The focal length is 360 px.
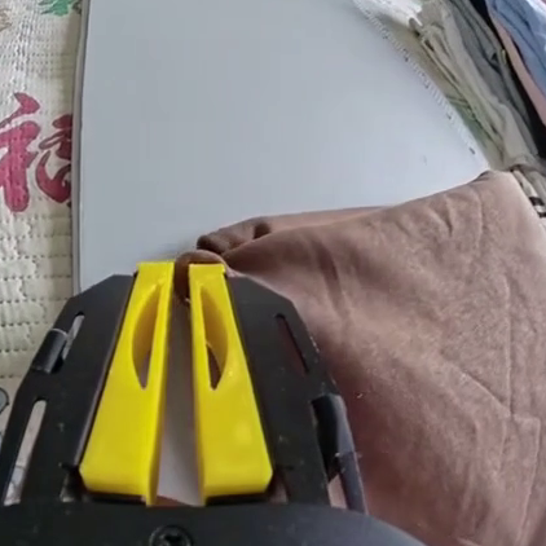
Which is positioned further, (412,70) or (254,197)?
(412,70)

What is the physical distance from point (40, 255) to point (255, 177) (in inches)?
6.43

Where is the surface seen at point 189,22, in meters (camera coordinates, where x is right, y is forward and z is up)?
(-0.080, 0.345, 0.283)

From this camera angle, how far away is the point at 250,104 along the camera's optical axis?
0.31 meters

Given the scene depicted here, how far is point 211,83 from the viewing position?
1.001ft

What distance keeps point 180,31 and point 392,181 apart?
270 millimetres

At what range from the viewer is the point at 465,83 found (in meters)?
0.61

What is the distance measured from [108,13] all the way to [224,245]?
31.6 centimetres

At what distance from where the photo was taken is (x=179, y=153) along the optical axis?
9.88 inches

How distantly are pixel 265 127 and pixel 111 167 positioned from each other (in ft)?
0.47

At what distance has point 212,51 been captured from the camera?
1.090 feet

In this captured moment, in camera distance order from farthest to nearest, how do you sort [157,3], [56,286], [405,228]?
[157,3] → [405,228] → [56,286]

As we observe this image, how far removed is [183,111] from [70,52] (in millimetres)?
146

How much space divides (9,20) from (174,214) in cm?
33.6

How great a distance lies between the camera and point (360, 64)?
0.46 m

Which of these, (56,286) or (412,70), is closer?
(56,286)

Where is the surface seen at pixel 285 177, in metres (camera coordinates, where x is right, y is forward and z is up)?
(0.011, 0.284, 0.074)

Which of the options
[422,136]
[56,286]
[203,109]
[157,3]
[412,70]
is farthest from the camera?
[412,70]

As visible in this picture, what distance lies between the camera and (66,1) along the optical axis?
315 millimetres

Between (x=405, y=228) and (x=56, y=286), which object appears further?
(x=405, y=228)

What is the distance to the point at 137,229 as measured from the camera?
20.9cm

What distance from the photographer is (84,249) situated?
7.45 inches

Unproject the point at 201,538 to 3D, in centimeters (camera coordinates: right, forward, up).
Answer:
(-0.9, 4.7, -4.1)
